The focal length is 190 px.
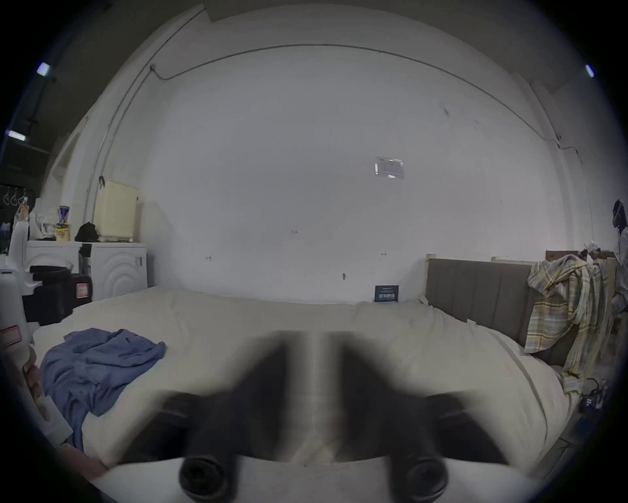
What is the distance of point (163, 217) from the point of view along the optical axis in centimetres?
126.6

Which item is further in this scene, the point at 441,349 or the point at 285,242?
the point at 285,242

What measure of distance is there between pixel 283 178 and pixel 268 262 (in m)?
0.596

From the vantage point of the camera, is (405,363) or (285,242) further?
(285,242)

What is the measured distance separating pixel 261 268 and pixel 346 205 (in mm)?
722

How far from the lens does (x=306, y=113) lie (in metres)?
1.234

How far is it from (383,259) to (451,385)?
0.969 metres

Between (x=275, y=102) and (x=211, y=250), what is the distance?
1.339 m

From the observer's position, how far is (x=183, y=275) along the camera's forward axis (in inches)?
49.46

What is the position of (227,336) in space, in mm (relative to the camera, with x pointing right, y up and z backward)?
(-322, -315, -599)

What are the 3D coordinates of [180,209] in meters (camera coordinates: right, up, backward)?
(-1.103, 0.353, -1.260)

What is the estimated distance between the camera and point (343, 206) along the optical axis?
122.9 cm

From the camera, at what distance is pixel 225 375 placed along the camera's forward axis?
38.3 cm

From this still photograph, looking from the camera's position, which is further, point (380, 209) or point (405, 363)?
point (380, 209)

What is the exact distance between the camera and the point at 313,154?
1.234m

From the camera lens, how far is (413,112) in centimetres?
121.4

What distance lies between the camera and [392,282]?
121.7 centimetres
